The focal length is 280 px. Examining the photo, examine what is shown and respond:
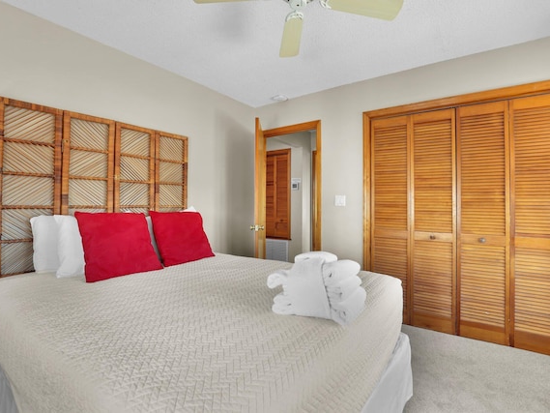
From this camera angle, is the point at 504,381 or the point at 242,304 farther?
the point at 504,381

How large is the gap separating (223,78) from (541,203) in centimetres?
311

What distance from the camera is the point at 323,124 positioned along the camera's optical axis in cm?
327

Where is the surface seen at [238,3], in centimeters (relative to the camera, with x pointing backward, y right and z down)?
(-188, -24, -136)

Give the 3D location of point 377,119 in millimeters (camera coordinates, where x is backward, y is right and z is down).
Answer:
(-2965, 1096, -929)

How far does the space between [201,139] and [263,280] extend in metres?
2.07

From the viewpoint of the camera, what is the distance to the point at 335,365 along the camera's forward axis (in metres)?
0.91

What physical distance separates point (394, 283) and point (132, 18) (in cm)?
257

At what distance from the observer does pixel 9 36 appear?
1.91 metres

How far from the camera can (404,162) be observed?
2807 mm

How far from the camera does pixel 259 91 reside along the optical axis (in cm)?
332

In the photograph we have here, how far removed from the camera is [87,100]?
227 cm

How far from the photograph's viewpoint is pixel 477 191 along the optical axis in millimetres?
2467

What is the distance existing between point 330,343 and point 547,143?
2.54 meters

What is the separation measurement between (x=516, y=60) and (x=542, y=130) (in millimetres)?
620

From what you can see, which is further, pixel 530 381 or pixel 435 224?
pixel 435 224

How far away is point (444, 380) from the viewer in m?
1.86

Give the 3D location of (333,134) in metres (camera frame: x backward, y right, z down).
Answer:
(-3.20, 0.68, -0.82)

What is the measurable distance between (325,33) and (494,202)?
79.4 inches

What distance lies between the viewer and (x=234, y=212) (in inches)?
143

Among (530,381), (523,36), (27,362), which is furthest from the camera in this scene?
(523,36)

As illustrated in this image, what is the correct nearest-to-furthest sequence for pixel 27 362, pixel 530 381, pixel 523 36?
pixel 27 362, pixel 530 381, pixel 523 36

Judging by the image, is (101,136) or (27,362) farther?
(101,136)
